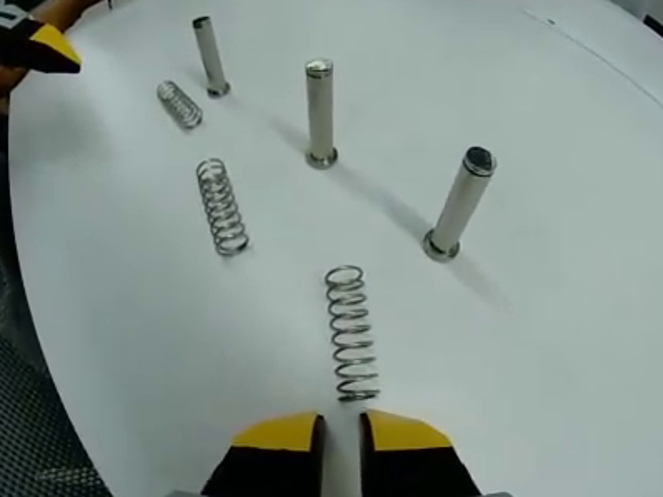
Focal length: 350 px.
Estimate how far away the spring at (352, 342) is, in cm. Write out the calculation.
Real span: about 5.6 cm
Edges: (344, 265), (359, 400)
Apparent span = sqrt((359 - 344)^2 + (400 - 265)^2) = 136 px
Distance from the camera = focal length * real span / apparent span = 350 * 5.6 / 136 = 14.4 cm
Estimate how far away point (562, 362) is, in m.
0.126
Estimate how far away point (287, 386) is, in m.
0.129
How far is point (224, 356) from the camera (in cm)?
13.5
